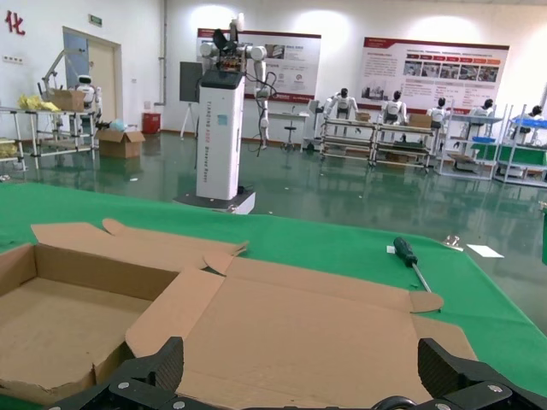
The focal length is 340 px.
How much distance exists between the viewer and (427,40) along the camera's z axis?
233.77 inches

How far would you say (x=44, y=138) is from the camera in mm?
4740

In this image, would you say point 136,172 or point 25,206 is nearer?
point 25,206

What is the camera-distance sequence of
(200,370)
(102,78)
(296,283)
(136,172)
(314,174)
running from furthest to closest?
(102,78) > (314,174) > (136,172) > (296,283) > (200,370)

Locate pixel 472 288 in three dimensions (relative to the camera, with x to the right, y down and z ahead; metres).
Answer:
(0.336, 0.139, 0.567)

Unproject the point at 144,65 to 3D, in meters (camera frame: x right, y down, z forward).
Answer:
(-2.574, -2.780, 6.514)

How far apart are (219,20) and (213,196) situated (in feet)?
17.056

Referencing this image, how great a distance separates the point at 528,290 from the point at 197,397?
9.113ft

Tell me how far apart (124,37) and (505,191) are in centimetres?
698.9

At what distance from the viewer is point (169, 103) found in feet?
22.783

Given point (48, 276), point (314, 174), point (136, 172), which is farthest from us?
point (314, 174)

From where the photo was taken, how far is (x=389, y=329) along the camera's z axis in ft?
1.208

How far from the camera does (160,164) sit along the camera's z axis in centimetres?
493.4

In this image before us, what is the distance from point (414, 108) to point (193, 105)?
169.36 inches

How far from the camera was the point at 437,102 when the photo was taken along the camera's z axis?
6.151 metres

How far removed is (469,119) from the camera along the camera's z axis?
5.847 meters

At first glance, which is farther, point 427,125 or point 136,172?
point 427,125

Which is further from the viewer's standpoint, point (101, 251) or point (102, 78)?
point (102, 78)

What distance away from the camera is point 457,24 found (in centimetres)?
582.0

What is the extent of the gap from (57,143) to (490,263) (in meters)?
5.413

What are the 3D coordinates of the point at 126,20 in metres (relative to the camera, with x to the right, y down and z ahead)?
(-2.707, -3.414, 6.042)

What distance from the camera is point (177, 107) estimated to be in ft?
22.751

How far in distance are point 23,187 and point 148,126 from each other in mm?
6397
